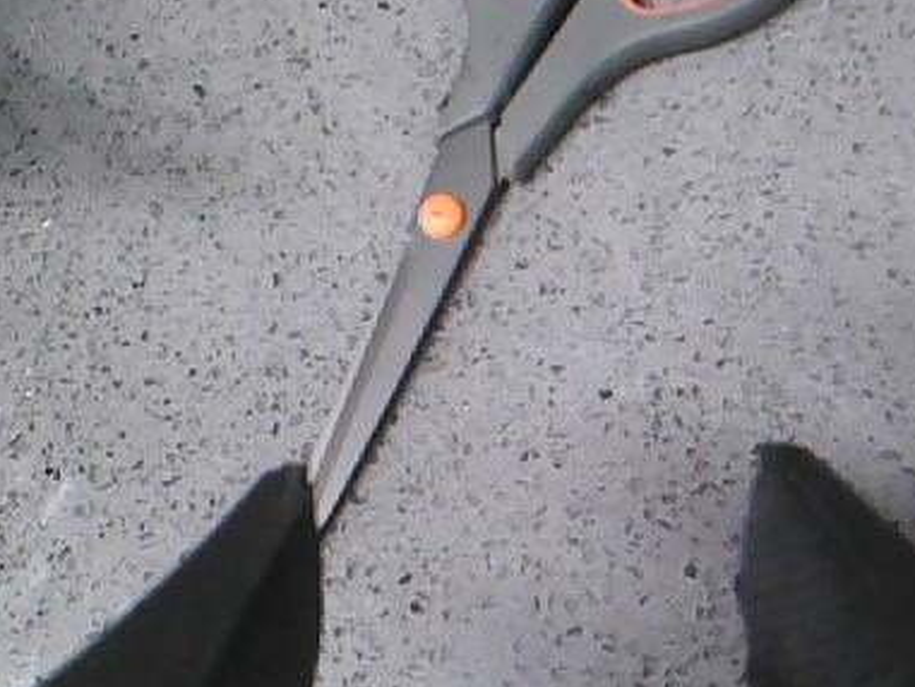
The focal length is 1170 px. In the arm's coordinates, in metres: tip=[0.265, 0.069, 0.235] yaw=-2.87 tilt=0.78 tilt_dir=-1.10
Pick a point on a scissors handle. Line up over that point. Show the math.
Scissors handle: at (515, 15)
Spot straight below the gripper: (670, 632)
Offset right in the image ≈ -0.024 m
Offset up in the image ≈ 0.134 m
Image right, in the arm's axes = (cos(yaw), sin(yaw)) = (cos(-2.87), sin(-2.87)) = (-0.963, -0.268)
Image up, in the arm's axes = (-sin(yaw), cos(yaw)) = (0.268, -0.963)
Move = offset right × image right + offset up × image up = -0.024 × (-0.963, -0.268) + 0.134 × (0.268, -0.963) = (0.059, -0.123) m
Target = tip + move = (0.265, 0.069) + (0.059, -0.123) = (0.324, -0.054) m
Length of the move = √(0.059² + (-0.123)²) = 0.136 m
Already lined up (within 0.02 m)? 0.136 ≥ 0.02, so no
